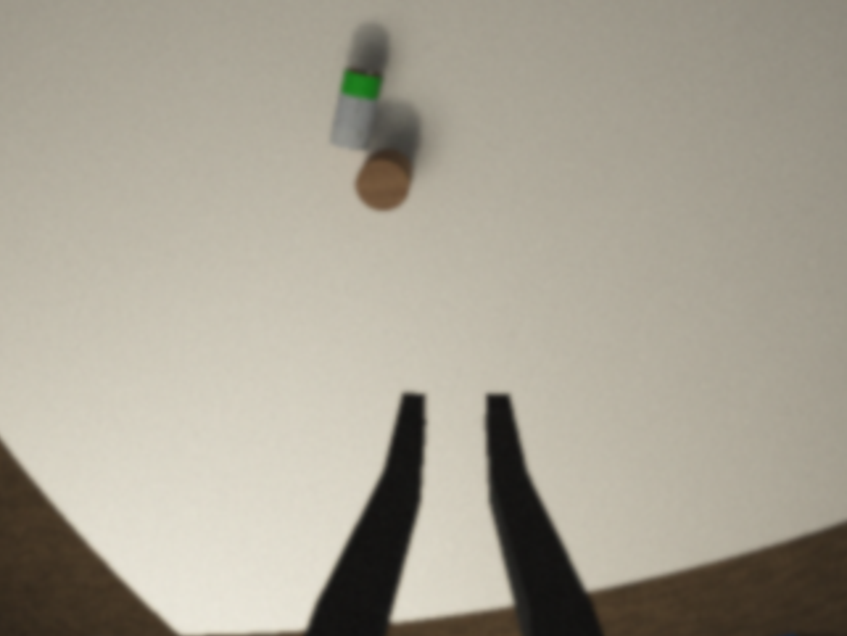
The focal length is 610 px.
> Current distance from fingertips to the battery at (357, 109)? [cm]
27.2cm
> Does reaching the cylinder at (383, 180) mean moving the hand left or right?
left
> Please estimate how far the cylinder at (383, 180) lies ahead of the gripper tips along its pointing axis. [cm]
26.0cm
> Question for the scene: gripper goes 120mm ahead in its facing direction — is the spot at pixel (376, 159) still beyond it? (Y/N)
Y
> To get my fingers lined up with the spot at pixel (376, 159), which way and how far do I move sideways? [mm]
left 51mm
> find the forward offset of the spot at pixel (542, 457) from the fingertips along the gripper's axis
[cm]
28.7cm
